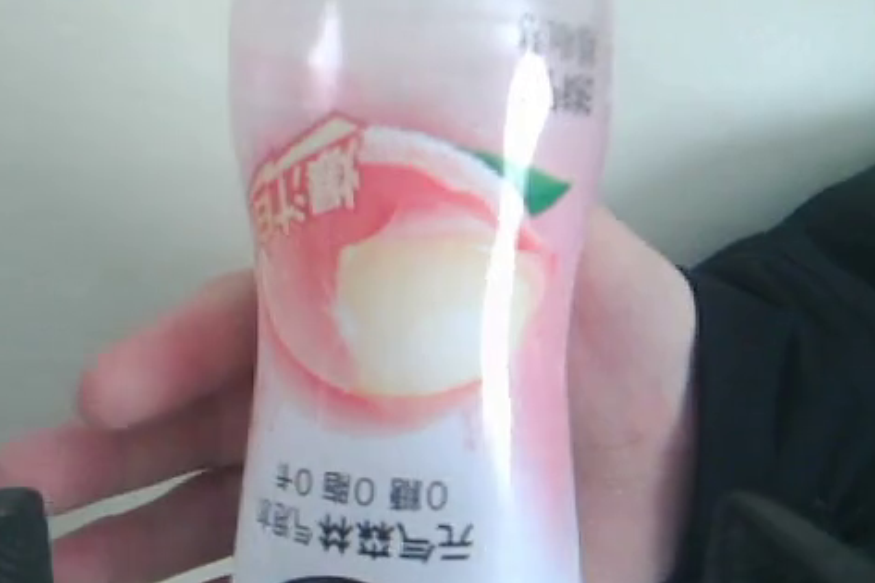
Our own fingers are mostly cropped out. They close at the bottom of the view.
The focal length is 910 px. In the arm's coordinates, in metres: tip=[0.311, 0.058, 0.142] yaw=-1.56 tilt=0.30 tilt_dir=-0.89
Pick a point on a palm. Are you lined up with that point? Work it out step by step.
Palm: pixel (160, 396)
Where the gripper would land: (387, 560)
Gap right in the picture ≈ -0.027 m
Gap up in the picture ≈ 0.008 m
Picture right, in the arm's axes = (cos(yaw), sin(yaw)) = (cos(-1.56), sin(-1.56)) = (0.011, -1.000)
Picture up, in the arm's axes = (-sin(yaw), cos(yaw)) = (1.000, 0.011)
Move = gap right × picture right + gap up × picture up = -0.027 × (0.011, -1.000) + 0.008 × (1.000, 0.011) = (0.008, 0.027) m
Goal = tip + move = (0.311, 0.058) + (0.008, 0.027) = (0.319, 0.085) m
Length of the move = √(0.008² + 0.027²) = 0.028 m
Lined up (within 0.02 m)? 0.028 ≥ 0.02, so no
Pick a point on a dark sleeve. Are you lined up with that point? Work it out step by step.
Dark sleeve: pixel (842, 376)
Where the gripper would land: (387, 560)
Gap right in the picture ≈ 0.111 m
Gap up in the picture ≈ 0.009 m
Picture right, in the arm's axes = (cos(yaw), sin(yaw)) = (cos(-1.56), sin(-1.56)) = (0.011, -1.000)
Picture up, in the arm's axes = (-sin(yaw), cos(yaw)) = (1.000, 0.011)
Move = gap right × picture right + gap up × picture up = 0.111 × (0.011, -1.000) + 0.009 × (1.000, 0.011) = (0.010, -0.111) m
Goal = tip + move = (0.311, 0.058) + (0.010, -0.111) = (0.321, -0.053) m
Length of the move = √(0.010² + (-0.111)²) = 0.111 m
Lined up (within 0.02 m)? 0.111 ≥ 0.02, so no
